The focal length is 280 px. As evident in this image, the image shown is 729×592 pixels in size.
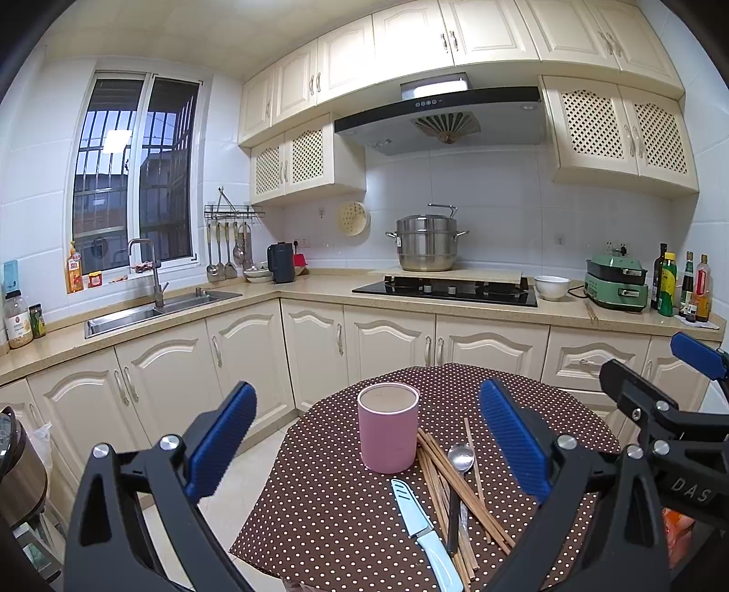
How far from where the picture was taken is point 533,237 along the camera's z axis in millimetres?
1176

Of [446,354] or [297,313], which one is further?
[297,313]

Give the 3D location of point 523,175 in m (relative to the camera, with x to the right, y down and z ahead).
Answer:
(0.774, -0.639, 1.124)

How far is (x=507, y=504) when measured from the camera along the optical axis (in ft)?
0.819

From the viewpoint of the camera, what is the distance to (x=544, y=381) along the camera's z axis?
791 millimetres

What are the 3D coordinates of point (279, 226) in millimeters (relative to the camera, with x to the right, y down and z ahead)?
(-656, -588, 1974)

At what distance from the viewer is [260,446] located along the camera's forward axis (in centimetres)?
127.0

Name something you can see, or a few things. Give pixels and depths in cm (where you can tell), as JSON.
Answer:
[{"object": "pink cup", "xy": [387, 427], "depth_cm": 32.0}, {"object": "brown polka-dot table", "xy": [328, 509], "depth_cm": 27.4}, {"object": "steel pot", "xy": [426, 243], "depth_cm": 114.0}, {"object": "sink", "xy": [151, 312]}, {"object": "green appliance", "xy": [614, 283]}, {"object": "pale blue knife", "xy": [423, 528], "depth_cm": 23.6}]

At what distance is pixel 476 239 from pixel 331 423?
121.3 centimetres

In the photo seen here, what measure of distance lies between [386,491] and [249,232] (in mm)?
1835

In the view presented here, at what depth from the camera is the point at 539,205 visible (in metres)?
1.117

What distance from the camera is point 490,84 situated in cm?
87.4

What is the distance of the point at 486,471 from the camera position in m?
0.317

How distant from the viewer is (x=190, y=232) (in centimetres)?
146.7

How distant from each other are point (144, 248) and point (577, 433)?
1.852 metres

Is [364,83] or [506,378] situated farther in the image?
[364,83]

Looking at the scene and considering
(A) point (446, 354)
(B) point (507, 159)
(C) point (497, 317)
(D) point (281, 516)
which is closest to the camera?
(D) point (281, 516)

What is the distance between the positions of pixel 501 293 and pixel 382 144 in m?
0.976
